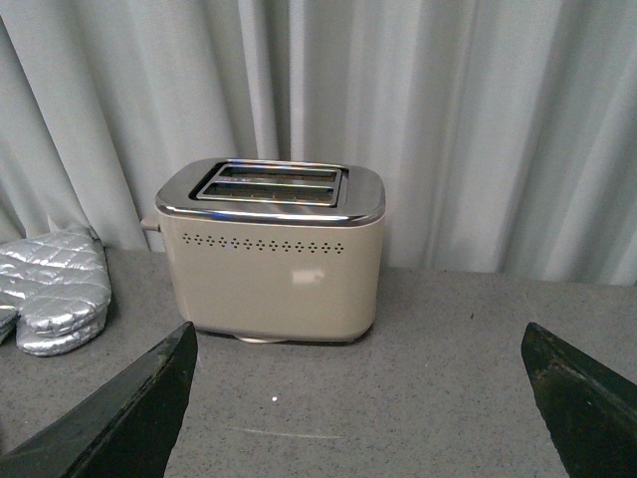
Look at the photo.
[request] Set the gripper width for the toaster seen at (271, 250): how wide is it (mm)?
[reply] about 234 mm
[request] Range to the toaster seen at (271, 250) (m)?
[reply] about 0.406 m
